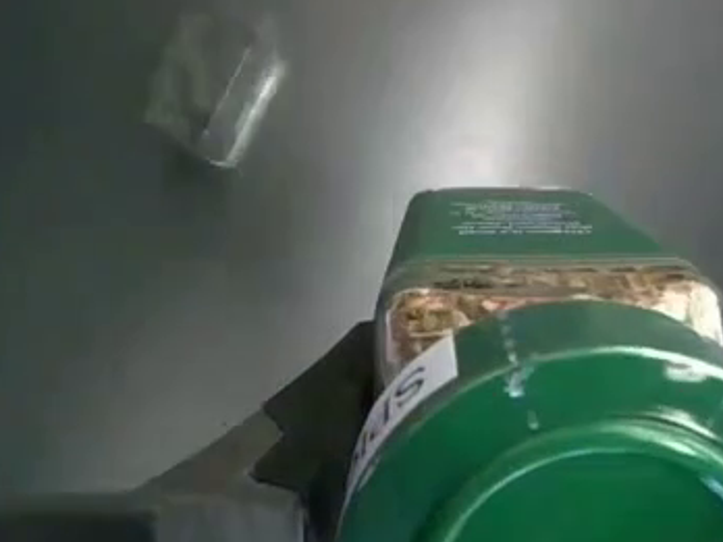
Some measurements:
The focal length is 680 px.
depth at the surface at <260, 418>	3.0 in
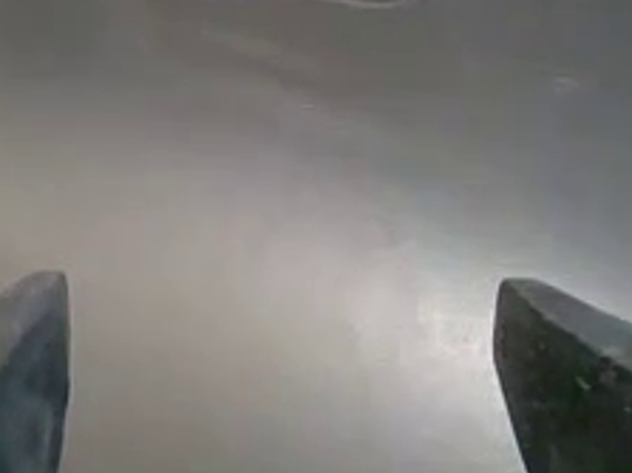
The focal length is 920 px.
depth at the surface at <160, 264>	11.5 in
